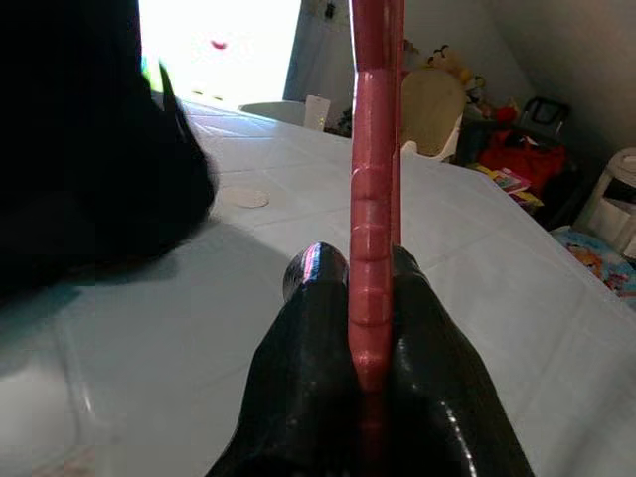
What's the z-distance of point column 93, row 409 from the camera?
around 145 millimeters
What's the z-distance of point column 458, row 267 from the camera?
around 350 millimeters
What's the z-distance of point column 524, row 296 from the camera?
around 337 millimeters
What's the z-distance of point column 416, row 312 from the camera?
around 65 millimeters
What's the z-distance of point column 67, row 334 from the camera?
around 174 millimeters
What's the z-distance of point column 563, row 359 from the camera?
around 269 millimeters
